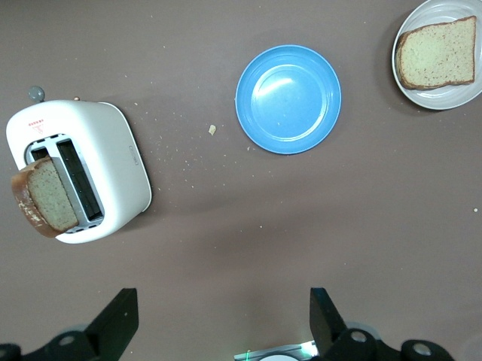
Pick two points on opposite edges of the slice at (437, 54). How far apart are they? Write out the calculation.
Real size ≈ 11.1 cm
Edges: (433, 24), (442, 86)
Size in pixels = √((442 − 433)² + (86 − 24)²) = 63 px
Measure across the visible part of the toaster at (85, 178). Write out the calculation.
Real size ≈ 21.4 cm
Edges: (54, 100), (108, 234)
Size in pixels = √((108 − 54)² + (234 − 100)²) = 144 px
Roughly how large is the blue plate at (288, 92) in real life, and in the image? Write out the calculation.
Real size ≈ 20.0 cm
Edges: (288, 45), (288, 153)
Size in pixels = 153 − 45 = 108 px
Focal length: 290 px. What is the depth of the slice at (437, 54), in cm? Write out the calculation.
Depth = focal length × real size ÷ size in pixels = 290 × 11.1 ÷ 63 = 51.1 cm
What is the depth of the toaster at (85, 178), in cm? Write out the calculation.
Depth = focal length × real size ÷ size in pixels = 290 × 21.4 ÷ 144 = 43.1 cm
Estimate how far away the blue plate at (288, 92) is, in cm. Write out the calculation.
Depth = focal length × real size ÷ size in pixels = 290 × 20.0 ÷ 108 = 53.7 cm
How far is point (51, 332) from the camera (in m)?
0.69
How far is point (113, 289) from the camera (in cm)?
66.2
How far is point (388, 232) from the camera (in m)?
0.63
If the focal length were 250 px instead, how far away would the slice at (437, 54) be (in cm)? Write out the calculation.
Depth = focal length × real size ÷ size in pixels = 250 × 11.1 ÷ 63 = 44.0 cm
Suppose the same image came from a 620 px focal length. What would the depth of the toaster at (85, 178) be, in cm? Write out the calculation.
Depth = focal length × real size ÷ size in pixels = 620 × 21.4 ÷ 144 = 92.1 cm
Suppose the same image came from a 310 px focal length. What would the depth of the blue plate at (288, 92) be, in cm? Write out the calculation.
Depth = focal length × real size ÷ size in pixels = 310 × 20.0 ÷ 108 = 57.4 cm
